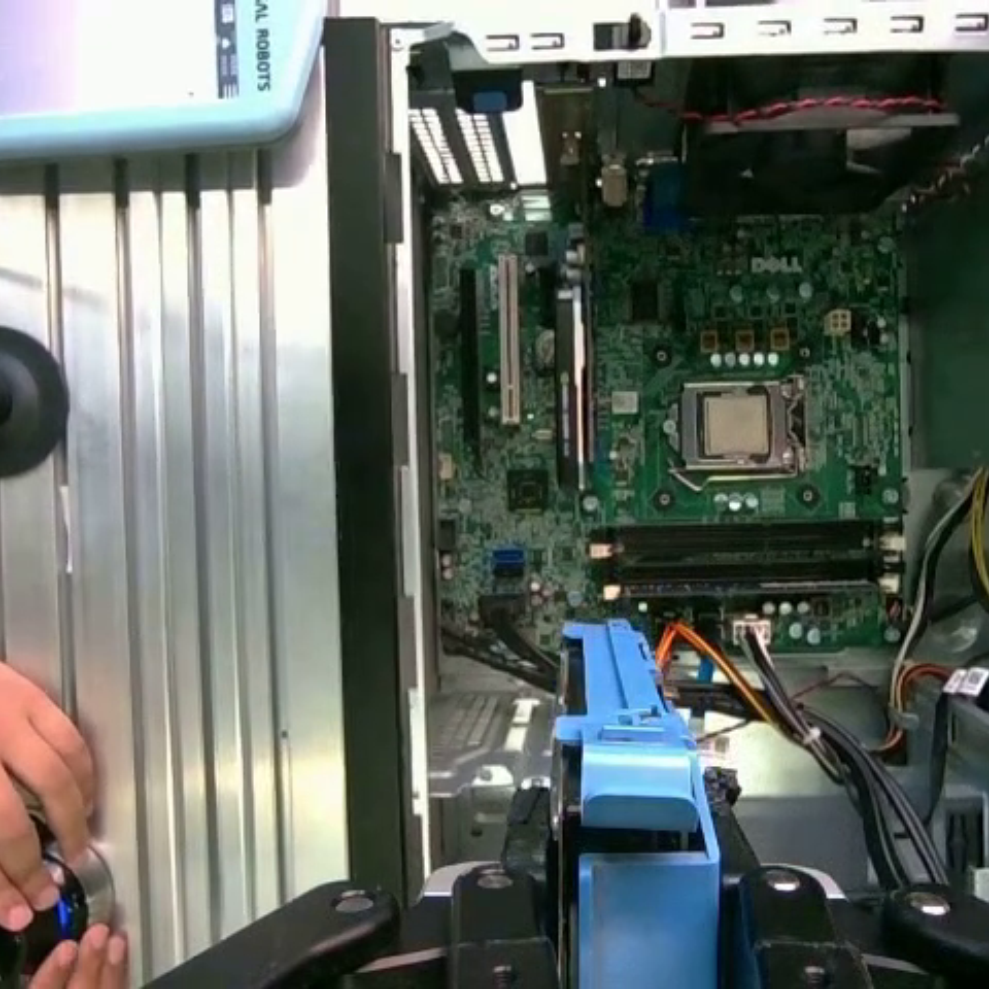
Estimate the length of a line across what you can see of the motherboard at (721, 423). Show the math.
True span ~ 24.3 cm
Endpoints: (435, 423), (901, 423)
Span in pixels = 901 - 435 = 466 px
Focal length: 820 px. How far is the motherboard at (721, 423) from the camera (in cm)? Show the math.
Distance from the camera = focal length * true span / span in pixels = 820 * 24.3 / 466 = 42.8 cm
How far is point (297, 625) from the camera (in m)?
0.451
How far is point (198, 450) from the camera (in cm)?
45.0
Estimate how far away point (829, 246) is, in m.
0.423
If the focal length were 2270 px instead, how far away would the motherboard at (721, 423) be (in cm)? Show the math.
Distance from the camera = focal length * true span / span in pixels = 2270 * 24.3 / 466 = 118.4 cm
